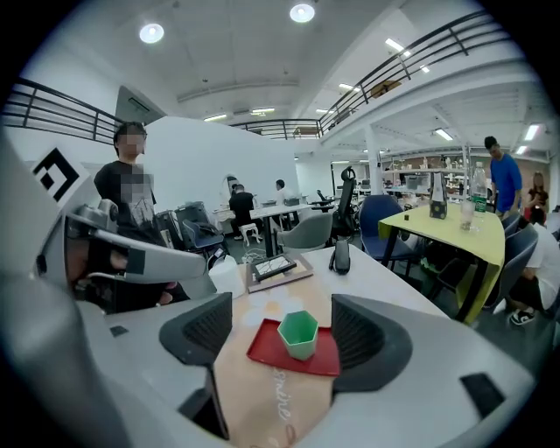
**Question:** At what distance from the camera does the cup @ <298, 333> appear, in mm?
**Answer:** 218

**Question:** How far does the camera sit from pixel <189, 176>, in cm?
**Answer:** 231.9

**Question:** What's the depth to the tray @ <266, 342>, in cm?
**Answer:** 23.6

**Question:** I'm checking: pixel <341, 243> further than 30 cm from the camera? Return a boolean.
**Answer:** True

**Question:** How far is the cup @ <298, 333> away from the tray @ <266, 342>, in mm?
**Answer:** 82

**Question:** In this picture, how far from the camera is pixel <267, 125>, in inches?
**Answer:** 153.5

